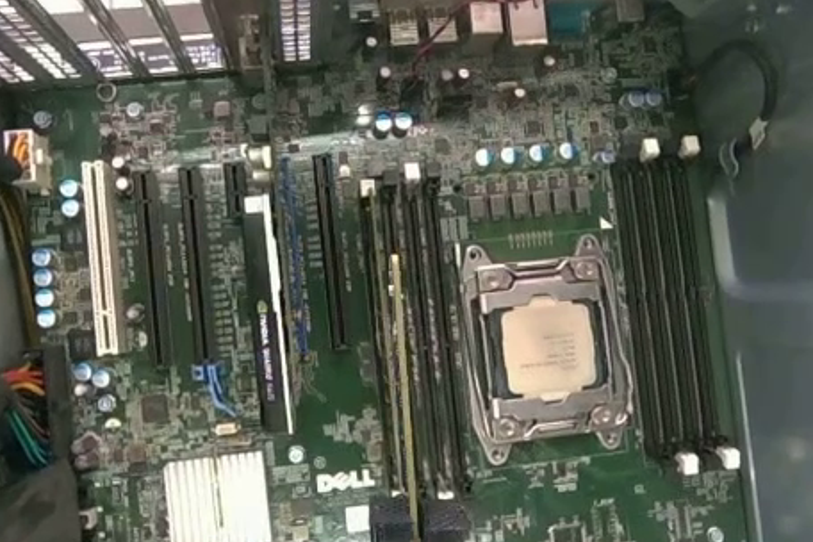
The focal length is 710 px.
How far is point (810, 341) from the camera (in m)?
0.288
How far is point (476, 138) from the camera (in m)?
0.341
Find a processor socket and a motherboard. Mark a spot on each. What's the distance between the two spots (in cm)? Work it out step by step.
Processor socket: at (550, 375), depth ≈ 32.9 cm
Motherboard: at (503, 316), depth ≈ 32.9 cm
Difference across the image ≈ 3.5 cm
Depth difference = 32.9 - 32.9 = 0.0 cm
Distance = √(difference across the image² + depth difference²) = √(3.5² + 0.0²) = 3.5 cm
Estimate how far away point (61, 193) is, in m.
0.319
